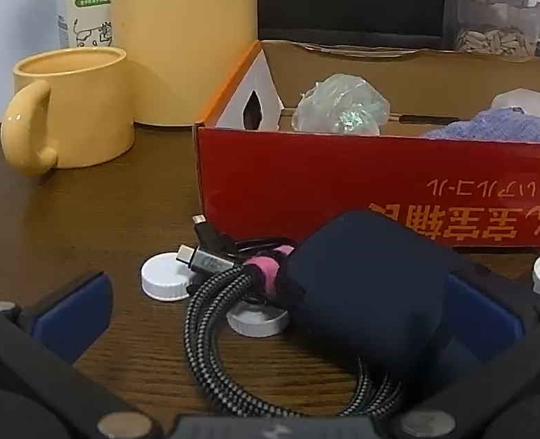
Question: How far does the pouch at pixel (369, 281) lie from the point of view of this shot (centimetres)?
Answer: 19.6 cm, roughly.

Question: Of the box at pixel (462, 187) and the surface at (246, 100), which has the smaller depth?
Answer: Closer: the box at pixel (462, 187)

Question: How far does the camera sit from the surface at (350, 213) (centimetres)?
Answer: The surface at (350, 213) sits about 22.6 cm away.

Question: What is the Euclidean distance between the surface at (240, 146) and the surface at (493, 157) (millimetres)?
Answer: Estimated: 125 mm.

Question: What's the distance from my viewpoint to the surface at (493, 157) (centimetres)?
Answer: About 23.8 cm.

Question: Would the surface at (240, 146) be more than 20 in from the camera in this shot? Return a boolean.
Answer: False

